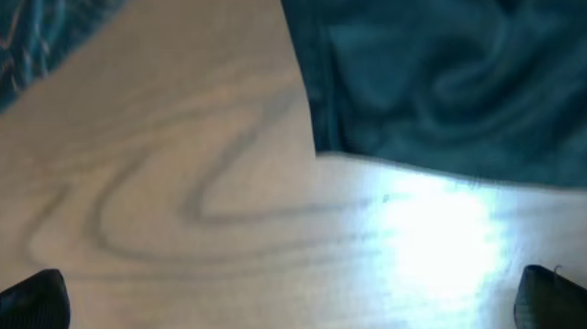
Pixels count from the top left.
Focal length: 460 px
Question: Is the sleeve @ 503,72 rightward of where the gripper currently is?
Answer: Yes.

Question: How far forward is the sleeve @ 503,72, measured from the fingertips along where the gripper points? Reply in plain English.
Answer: The sleeve @ 503,72: 107 millimeters.

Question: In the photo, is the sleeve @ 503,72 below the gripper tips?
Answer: No.

